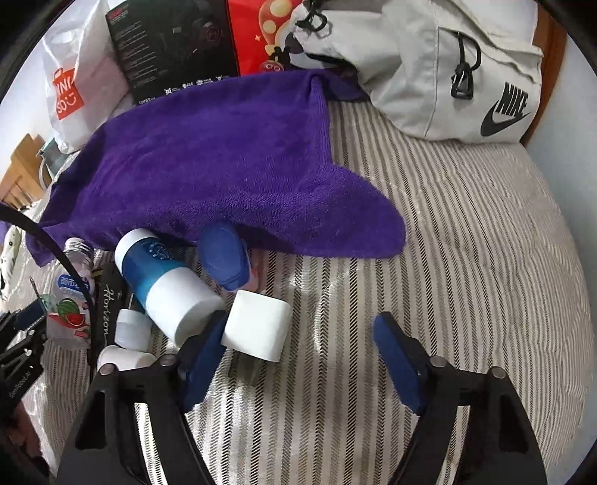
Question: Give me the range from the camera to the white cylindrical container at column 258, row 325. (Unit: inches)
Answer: 3.8 inches

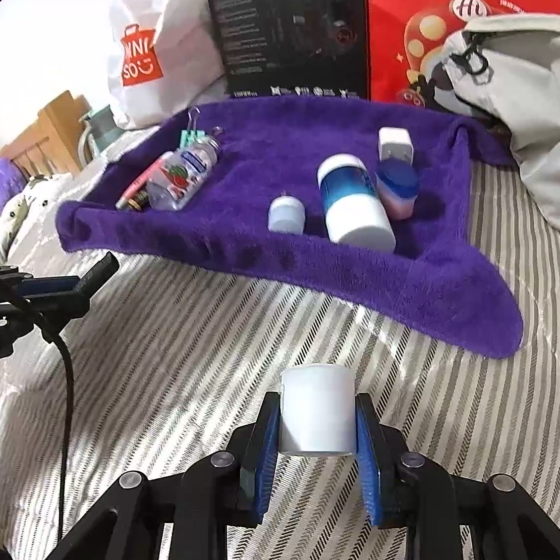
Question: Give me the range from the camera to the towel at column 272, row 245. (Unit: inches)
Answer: 6.1 inches

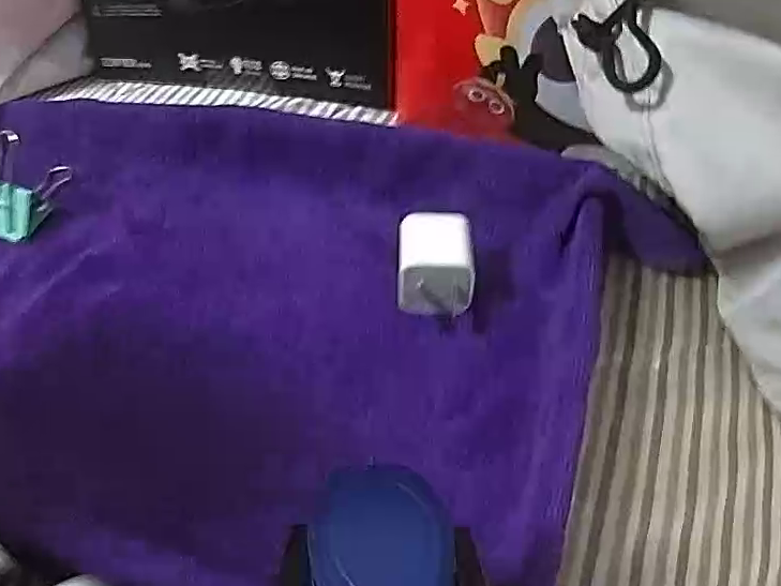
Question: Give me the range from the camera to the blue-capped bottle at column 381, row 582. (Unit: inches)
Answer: 3.7 inches

